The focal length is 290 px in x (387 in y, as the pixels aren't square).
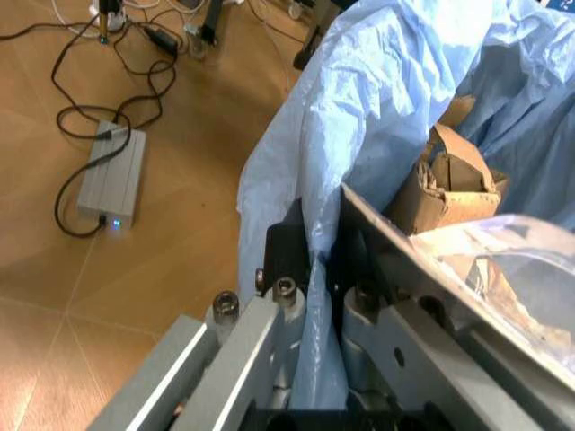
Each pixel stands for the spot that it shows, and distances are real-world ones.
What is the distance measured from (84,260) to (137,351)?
0.22m

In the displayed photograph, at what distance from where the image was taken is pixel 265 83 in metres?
1.37

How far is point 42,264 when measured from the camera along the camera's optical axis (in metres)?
0.69

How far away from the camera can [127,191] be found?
32.02 inches

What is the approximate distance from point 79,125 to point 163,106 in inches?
10.55

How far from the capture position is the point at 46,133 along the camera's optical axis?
82.3 cm

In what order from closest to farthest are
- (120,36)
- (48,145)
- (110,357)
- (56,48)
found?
(110,357) → (48,145) → (56,48) → (120,36)

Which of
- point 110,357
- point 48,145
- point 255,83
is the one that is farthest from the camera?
point 255,83

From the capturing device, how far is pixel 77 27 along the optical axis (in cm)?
103.2

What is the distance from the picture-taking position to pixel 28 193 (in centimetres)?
73.8

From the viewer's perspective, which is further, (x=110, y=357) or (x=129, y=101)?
(x=129, y=101)

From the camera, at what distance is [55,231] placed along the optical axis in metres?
0.73

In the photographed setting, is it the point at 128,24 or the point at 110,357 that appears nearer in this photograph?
the point at 110,357

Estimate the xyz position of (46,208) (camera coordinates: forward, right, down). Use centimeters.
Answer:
(74.2, -61.3, -2.3)

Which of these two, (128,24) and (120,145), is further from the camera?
(128,24)

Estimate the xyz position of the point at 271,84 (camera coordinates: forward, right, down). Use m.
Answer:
(1.384, -0.060, -0.484)

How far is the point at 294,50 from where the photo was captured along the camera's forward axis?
161.6cm

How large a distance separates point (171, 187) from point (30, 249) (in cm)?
36.0

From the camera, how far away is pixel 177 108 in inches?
42.27

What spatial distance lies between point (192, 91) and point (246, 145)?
0.877ft

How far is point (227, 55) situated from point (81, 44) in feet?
1.86

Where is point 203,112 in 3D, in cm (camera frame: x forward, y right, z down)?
(111.7, -31.2, -31.1)

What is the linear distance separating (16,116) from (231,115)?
2.156 ft
